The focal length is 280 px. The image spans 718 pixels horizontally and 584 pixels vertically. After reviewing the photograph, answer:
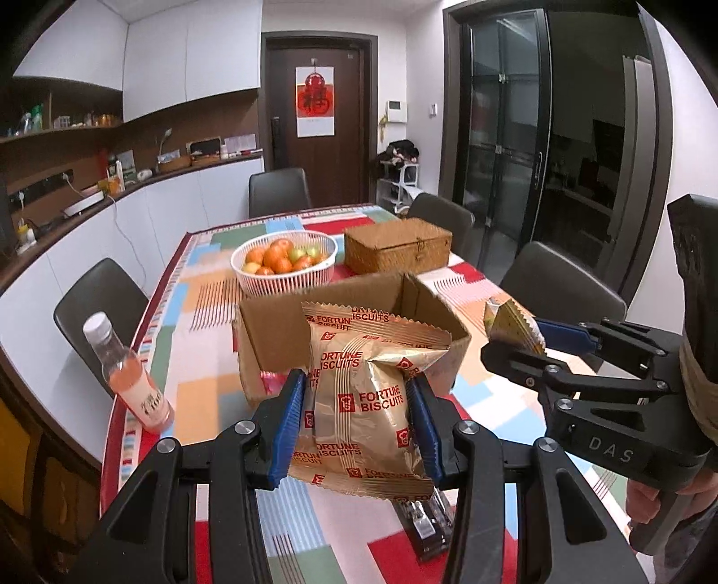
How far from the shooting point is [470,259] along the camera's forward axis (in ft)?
6.283

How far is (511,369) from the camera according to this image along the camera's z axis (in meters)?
0.125

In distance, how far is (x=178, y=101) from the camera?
3.753 ft

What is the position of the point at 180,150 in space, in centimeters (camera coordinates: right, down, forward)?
(-133.2, -117.3, 153.8)

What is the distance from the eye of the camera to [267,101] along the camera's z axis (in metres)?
1.705

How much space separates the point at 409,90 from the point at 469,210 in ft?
4.011

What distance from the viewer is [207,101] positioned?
4.621 feet

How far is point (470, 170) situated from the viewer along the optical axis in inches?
66.05

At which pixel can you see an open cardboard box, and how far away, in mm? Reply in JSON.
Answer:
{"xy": [278, 333], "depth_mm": 355}

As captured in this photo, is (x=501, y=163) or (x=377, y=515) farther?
(x=501, y=163)

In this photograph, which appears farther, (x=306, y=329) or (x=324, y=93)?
(x=324, y=93)

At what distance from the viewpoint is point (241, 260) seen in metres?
0.639

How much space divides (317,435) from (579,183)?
359.5 centimetres

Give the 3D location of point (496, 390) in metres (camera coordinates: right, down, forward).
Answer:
(0.223, 0.134, 0.382)

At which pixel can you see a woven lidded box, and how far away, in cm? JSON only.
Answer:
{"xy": [397, 247], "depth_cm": 60.0}

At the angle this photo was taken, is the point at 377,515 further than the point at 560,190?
No

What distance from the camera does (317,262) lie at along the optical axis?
612 mm

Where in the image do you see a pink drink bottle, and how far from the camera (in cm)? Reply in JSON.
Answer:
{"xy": [126, 373], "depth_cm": 24.9}

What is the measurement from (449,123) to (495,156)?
0.434 meters

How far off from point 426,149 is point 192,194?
1785 millimetres
